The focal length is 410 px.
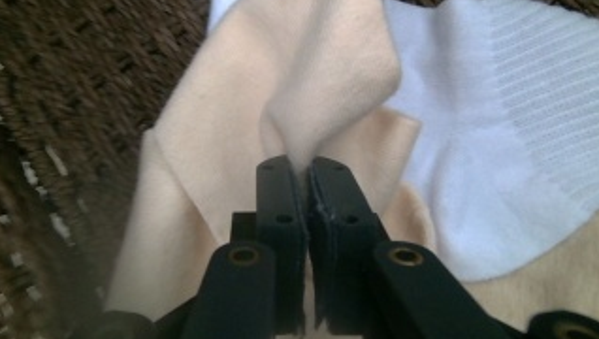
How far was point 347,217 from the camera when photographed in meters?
0.081

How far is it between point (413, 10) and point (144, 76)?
10.0 cm

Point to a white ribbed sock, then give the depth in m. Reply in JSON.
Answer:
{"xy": [524, 129], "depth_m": 0.126}

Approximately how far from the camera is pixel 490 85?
0.421 feet

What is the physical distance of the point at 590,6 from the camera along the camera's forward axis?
14.5 cm

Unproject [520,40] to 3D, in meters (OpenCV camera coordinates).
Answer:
(0.065, -0.038, 0.125)

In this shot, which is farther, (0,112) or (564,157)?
(0,112)

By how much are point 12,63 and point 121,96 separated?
0.163 ft

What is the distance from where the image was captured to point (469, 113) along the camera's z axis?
0.131 meters

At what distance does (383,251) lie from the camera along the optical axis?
0.074 meters

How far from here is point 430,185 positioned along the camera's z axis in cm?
12.8

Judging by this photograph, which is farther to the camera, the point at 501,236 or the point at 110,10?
the point at 110,10

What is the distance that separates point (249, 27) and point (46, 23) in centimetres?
10.2

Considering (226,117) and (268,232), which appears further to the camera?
(226,117)

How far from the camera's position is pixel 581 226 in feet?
0.389

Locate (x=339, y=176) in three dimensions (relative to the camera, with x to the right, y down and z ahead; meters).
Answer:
(0.009, 0.002, 0.097)

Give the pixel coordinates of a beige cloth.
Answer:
(317, 61)

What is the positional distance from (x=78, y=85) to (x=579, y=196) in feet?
0.562

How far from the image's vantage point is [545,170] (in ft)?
0.405
